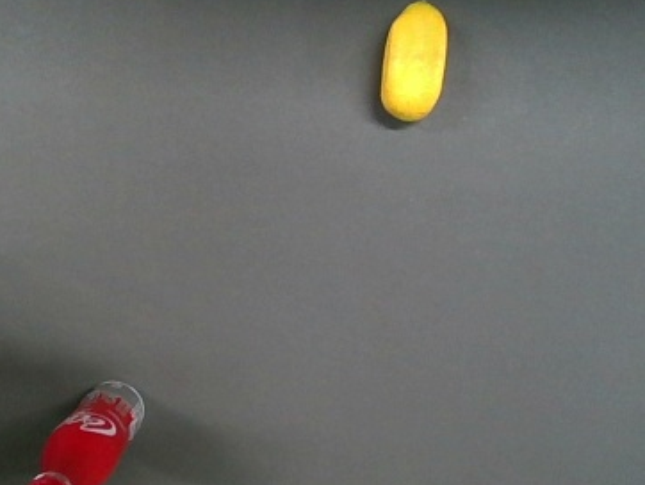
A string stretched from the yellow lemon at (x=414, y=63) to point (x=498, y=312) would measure 223 millimeters.
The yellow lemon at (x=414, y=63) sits 530 millimeters from the camera.
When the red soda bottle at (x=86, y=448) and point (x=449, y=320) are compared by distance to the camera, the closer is the red soda bottle at (x=86, y=448).
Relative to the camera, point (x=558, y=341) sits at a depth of 610 millimeters.
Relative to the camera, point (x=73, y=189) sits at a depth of 564 millimeters.
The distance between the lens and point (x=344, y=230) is 586 millimeters.
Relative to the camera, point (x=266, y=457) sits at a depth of 598 millimeters.
